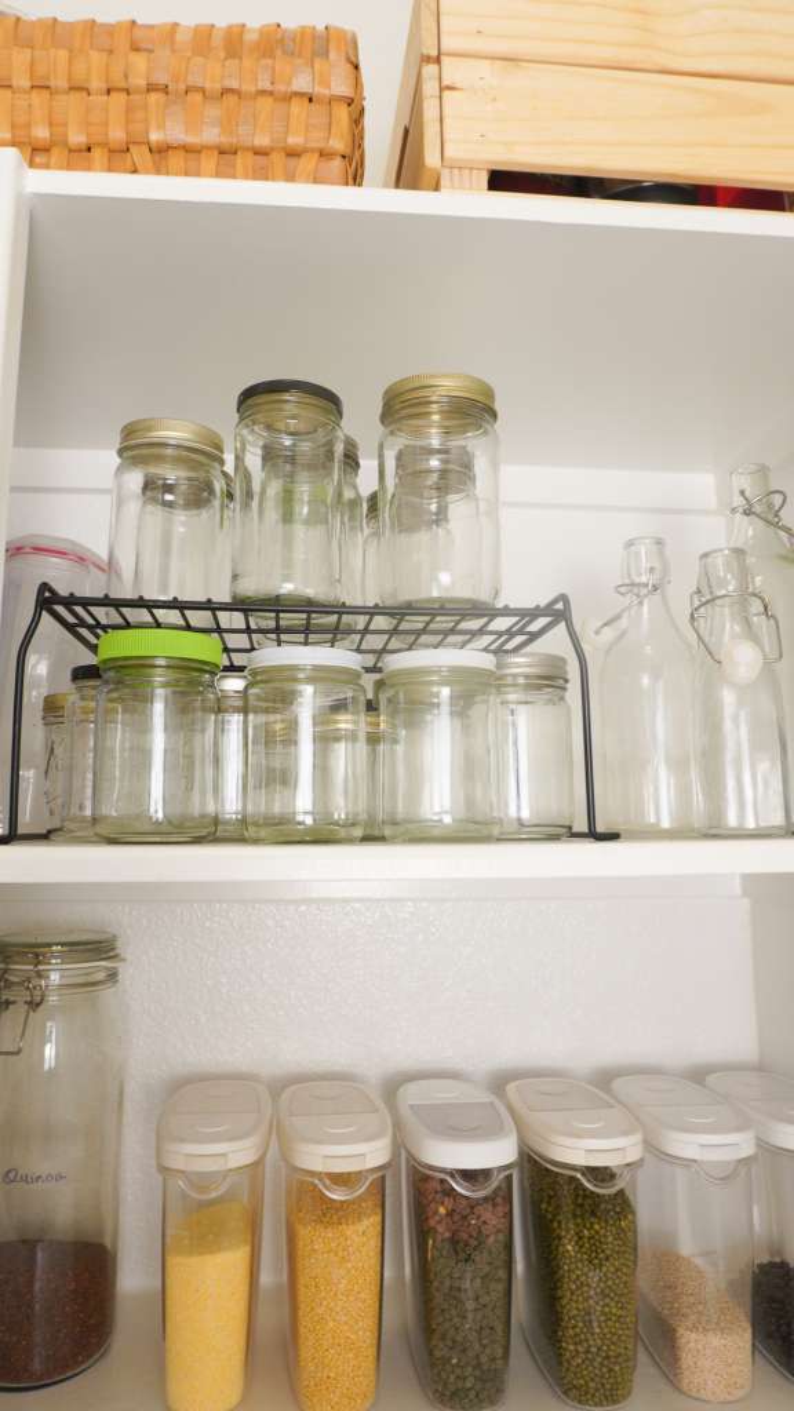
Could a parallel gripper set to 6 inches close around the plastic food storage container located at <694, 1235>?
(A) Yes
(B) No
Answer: (A)
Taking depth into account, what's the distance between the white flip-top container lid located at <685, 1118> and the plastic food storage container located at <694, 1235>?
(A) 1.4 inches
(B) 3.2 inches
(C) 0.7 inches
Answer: (B)
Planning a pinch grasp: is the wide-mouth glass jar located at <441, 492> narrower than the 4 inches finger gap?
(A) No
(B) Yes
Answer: (B)
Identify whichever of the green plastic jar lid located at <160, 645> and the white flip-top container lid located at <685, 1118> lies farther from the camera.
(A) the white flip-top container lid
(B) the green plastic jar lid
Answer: (A)
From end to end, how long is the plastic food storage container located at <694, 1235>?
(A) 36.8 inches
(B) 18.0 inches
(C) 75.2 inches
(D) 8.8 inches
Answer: (D)
